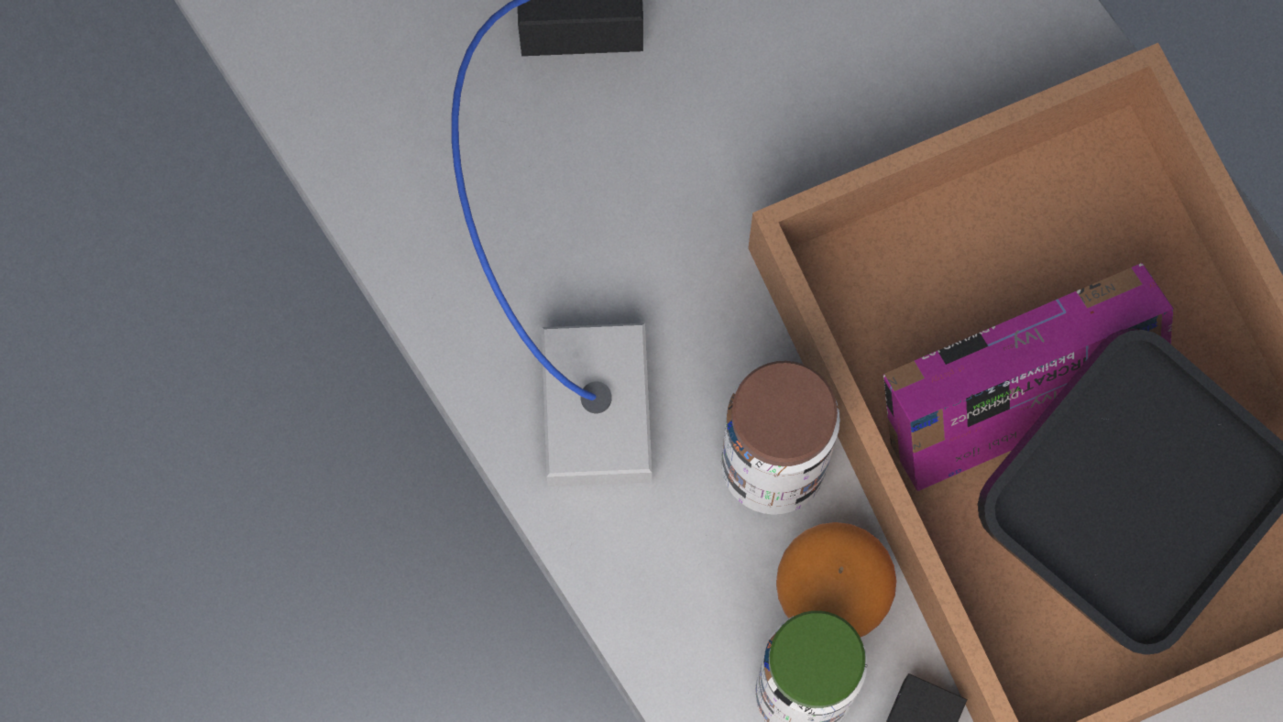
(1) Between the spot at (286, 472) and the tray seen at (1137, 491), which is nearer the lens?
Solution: the tray seen at (1137, 491)
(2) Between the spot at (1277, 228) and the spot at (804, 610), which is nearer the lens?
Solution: the spot at (804, 610)
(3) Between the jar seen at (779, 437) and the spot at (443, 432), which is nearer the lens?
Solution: the jar seen at (779, 437)
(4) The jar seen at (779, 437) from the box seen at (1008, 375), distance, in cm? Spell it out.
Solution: seventeen centimetres
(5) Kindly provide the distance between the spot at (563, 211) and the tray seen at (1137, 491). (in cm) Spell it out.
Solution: forty-four centimetres
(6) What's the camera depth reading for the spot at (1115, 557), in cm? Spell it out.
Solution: one hundred sixty-three centimetres
